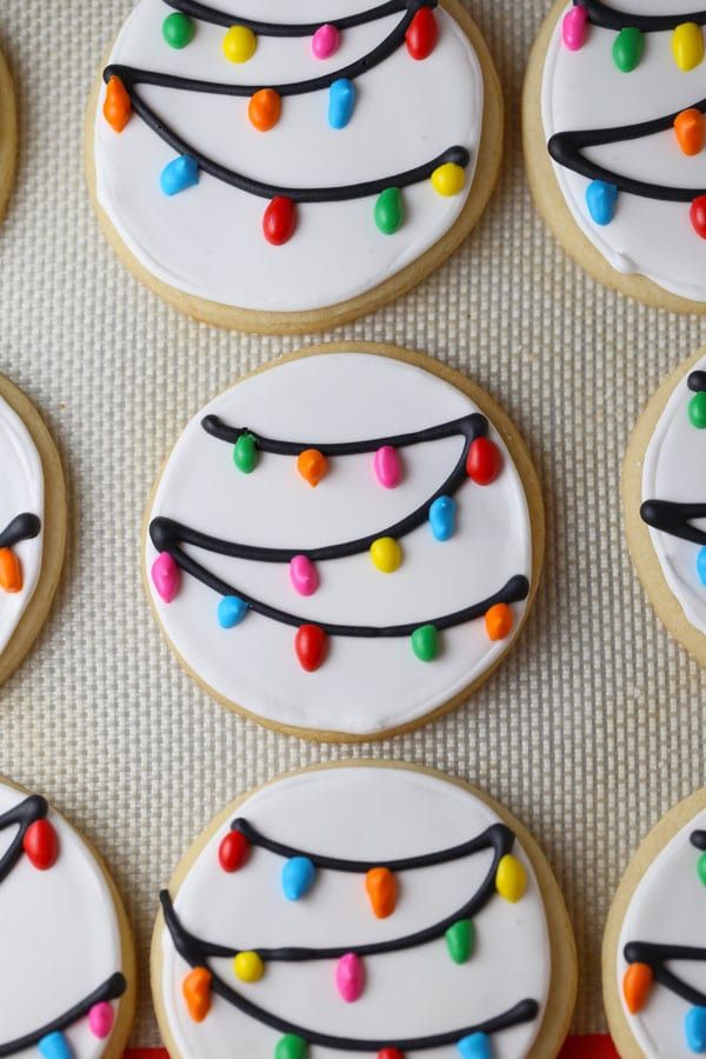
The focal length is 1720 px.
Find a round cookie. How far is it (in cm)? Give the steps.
Location: (345, 541)
Opposite edges: (182, 661), (507, 421)
Span in pixels = sqrt((507 - 182)^2 + (661 - 421)^2) = 404 px
True span: about 7.6 cm
Depth = focal length * true span / span in pixels = 1720 * 7.6 / 404 = 32.4 cm
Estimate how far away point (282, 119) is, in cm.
33.3
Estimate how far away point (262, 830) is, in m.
0.319
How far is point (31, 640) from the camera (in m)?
0.328
